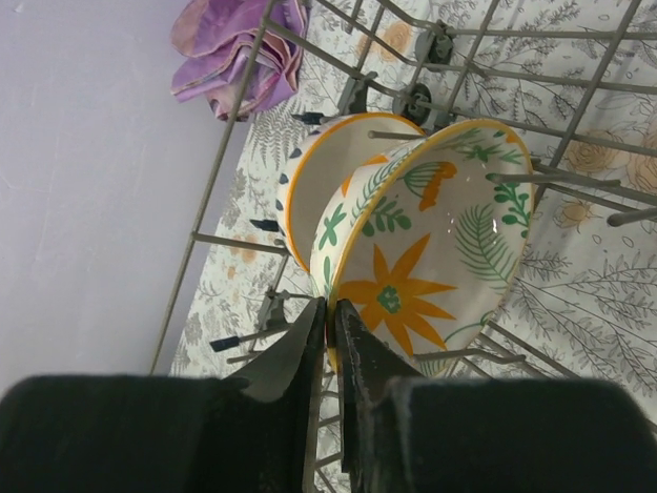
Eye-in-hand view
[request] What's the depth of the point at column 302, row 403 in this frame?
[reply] 6.9 cm.
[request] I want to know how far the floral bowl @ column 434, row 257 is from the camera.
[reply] 20.2 cm.
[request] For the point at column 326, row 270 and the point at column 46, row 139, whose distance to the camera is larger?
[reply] The point at column 46, row 139.
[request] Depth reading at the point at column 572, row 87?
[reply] 26.1 cm.
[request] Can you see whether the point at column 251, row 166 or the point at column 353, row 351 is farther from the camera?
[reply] The point at column 251, row 166.
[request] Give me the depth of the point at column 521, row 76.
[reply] 28.5 cm.
